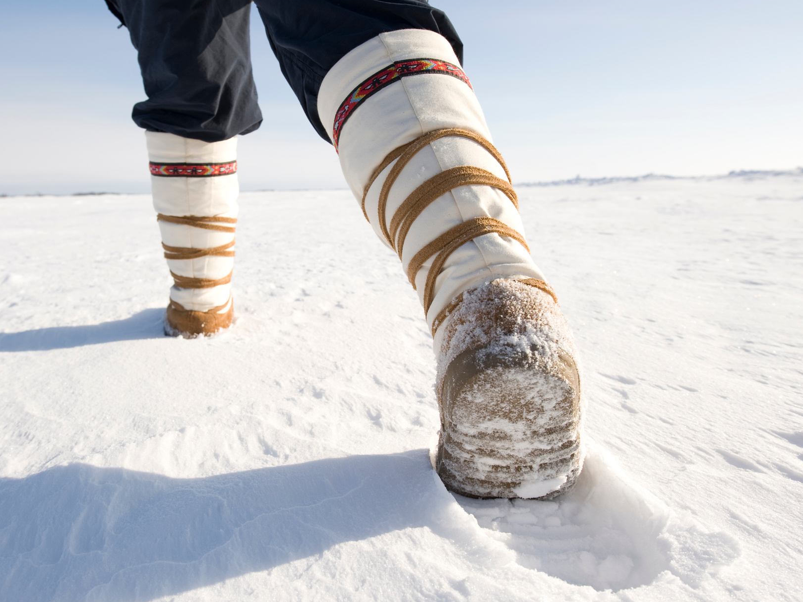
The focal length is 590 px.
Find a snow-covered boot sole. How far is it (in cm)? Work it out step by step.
Position in the image: (509, 395)
Edges: (505, 281), (512, 496)
Apparent size = sqrt((512 - 505)**2 + (496 - 281)**2) = 215 px
Physical size ~ 16.0 cm
Depth = focal length * physical size / apparent size = 590 * 16.0 / 215 = 43.9 cm
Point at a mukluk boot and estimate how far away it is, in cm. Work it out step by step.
Position in the image: (461, 264)
Edges: (379, 36), (543, 495)
Apparent size = sqrt((543 - 379)**2 + (495 - 36)**2) = 487 px
Physical size ~ 38.0 cm
Depth = focal length * physical size / apparent size = 590 * 38.0 / 487 = 46.0 cm
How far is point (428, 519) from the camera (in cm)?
45.1
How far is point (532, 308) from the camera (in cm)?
43.6
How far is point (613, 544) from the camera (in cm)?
44.0
